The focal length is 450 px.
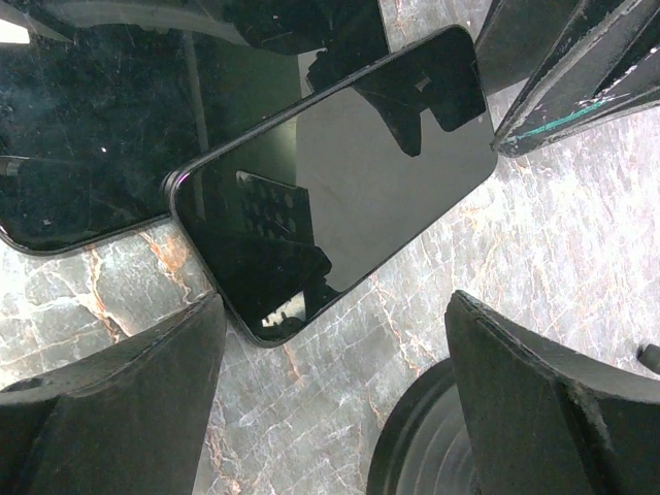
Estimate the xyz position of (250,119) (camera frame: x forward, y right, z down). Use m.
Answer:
(0.152, -0.027, -0.043)

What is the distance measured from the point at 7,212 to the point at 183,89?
0.196 ft

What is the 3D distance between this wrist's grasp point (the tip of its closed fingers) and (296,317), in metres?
0.02

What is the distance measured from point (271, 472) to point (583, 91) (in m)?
0.18

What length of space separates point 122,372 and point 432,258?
0.505ft

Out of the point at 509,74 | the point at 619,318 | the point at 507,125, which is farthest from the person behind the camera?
the point at 619,318

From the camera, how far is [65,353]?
13.2cm

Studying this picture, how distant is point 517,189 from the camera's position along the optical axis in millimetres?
240

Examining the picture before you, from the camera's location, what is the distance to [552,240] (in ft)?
0.85

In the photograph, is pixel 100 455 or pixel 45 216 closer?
pixel 100 455

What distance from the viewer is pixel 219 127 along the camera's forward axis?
14.6cm

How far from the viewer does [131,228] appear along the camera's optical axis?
13.4 centimetres

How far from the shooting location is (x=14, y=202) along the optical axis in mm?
117

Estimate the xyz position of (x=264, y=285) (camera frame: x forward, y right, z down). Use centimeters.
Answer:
(15.1, -2.2, 1.3)

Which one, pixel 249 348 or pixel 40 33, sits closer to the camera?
pixel 40 33

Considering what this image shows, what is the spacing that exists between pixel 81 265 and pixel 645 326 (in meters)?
0.37

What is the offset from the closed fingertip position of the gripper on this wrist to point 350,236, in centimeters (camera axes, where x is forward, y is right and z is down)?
(1.8, 0.6, -2.1)

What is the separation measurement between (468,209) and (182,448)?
168 millimetres

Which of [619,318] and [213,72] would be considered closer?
[213,72]

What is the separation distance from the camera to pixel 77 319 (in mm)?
133

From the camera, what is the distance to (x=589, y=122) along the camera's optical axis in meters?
0.16

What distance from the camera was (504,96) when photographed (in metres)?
0.22

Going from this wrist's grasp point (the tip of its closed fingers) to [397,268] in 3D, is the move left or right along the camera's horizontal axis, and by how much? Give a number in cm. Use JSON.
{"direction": "right", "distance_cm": 2.8}

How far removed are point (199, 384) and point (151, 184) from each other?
61 mm

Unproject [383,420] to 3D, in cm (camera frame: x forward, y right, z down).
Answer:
(19.6, 2.4, 7.6)

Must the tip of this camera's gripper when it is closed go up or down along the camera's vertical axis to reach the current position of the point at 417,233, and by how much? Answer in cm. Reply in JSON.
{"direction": "up", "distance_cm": 2.3}

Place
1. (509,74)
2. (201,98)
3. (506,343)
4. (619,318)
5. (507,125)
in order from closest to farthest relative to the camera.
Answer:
(506,343)
(201,98)
(507,125)
(509,74)
(619,318)
